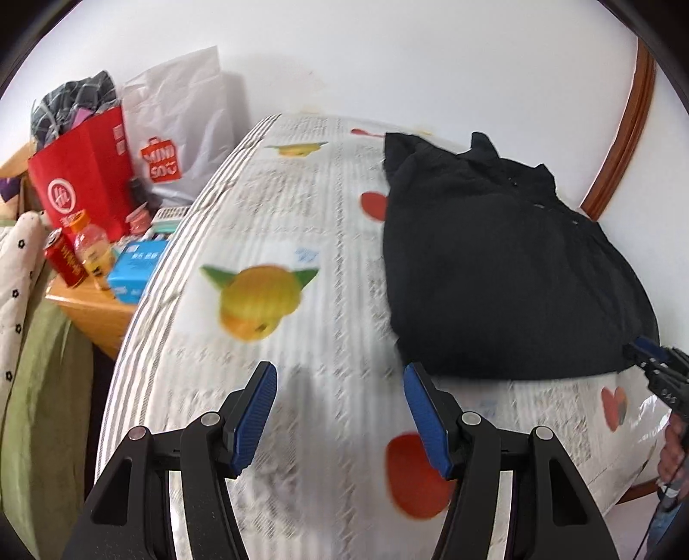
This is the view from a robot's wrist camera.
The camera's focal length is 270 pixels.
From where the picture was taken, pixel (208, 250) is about 187 mm away.
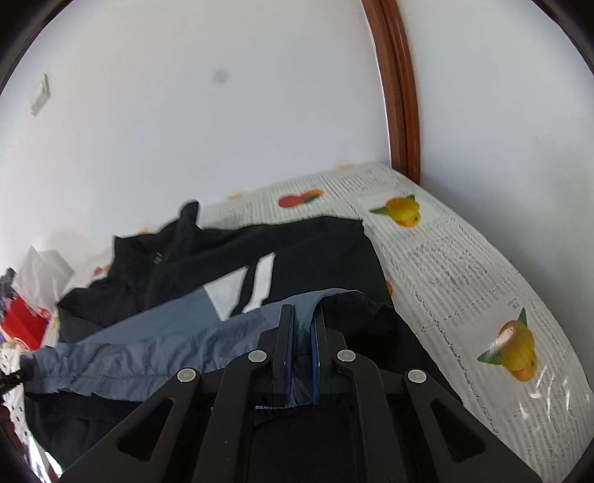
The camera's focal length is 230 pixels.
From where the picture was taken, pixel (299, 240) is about 274 mm away.
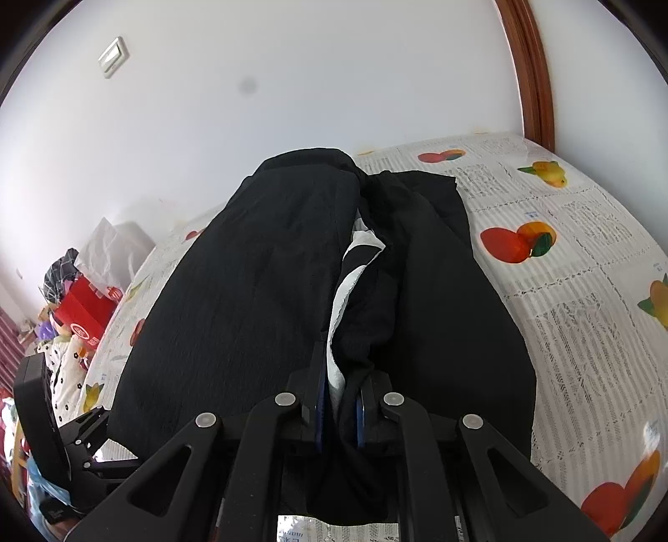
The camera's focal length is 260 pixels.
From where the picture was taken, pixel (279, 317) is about 163 mm away.
